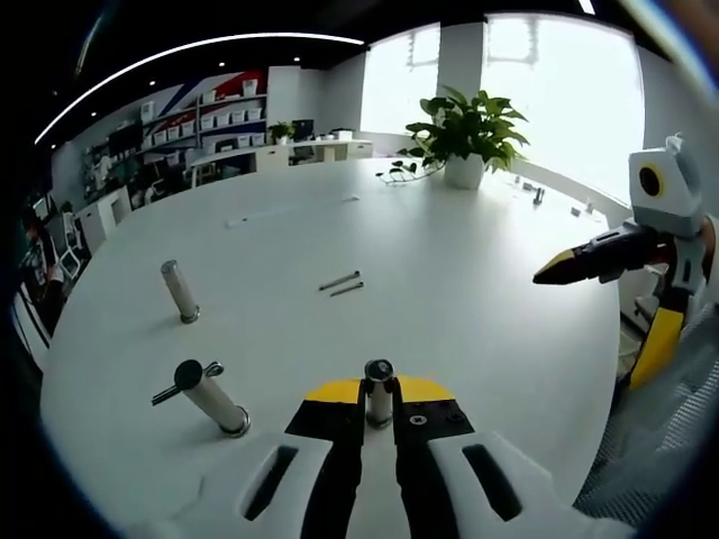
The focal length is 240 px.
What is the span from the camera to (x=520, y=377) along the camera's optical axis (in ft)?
0.540

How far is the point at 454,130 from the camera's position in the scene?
607 millimetres

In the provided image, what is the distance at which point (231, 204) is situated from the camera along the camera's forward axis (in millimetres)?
487

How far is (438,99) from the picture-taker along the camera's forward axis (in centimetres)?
59.7

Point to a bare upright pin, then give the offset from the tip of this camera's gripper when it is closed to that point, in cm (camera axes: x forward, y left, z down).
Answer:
(380,376), offset (-1.1, 0.1, -1.0)

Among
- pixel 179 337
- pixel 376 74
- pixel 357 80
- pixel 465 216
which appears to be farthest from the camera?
pixel 357 80

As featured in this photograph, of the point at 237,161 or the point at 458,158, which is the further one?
the point at 237,161

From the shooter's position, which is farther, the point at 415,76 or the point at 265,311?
the point at 415,76

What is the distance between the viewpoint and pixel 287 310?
22.1cm

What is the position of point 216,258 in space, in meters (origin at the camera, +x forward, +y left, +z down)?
(0.289, 0.231, -0.022)

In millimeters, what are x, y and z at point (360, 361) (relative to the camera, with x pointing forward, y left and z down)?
(180, 12, 69)

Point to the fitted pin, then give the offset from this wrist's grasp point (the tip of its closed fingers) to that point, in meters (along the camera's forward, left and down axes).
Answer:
(207, 393), offset (-0.027, 0.090, 0.003)

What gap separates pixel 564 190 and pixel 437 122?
1.775 m

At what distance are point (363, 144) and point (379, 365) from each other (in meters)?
3.245

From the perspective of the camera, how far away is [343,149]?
288.4cm

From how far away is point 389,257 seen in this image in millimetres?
314

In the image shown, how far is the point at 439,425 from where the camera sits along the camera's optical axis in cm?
6.8

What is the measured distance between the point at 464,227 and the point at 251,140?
494.8cm

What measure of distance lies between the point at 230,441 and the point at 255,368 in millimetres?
66
